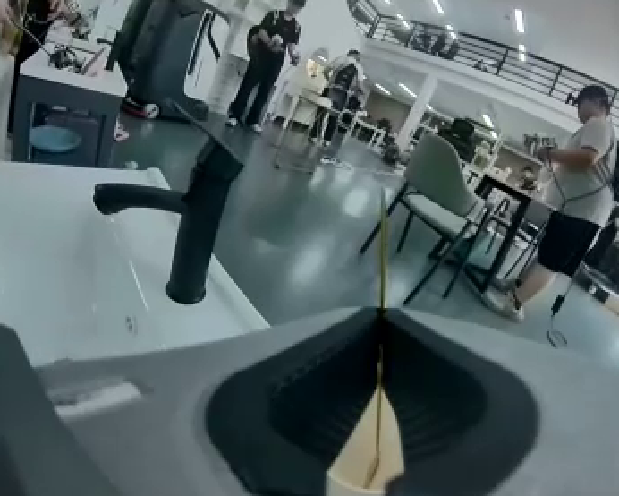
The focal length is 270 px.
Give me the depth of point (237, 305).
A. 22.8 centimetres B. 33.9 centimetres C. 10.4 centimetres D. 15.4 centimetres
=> B.
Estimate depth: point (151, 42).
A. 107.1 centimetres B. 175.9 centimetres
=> B.
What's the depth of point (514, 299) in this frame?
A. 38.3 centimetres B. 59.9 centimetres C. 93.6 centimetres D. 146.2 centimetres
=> D.
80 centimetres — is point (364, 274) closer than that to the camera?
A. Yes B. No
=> B.
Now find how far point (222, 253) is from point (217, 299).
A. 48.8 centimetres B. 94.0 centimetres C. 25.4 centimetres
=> B.
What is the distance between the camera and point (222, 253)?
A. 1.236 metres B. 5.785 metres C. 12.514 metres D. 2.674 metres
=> A.
